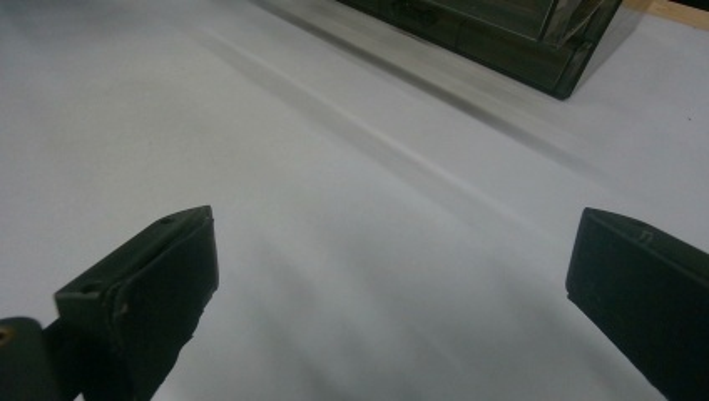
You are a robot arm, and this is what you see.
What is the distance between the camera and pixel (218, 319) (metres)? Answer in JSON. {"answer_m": 0.139}
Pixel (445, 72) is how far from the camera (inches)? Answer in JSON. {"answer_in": 9.5}
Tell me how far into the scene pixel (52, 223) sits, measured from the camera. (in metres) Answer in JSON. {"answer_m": 0.166}
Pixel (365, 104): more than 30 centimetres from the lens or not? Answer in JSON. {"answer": false}
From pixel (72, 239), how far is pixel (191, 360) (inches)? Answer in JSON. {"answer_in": 3.3}
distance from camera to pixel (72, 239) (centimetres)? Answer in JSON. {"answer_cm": 16.1}
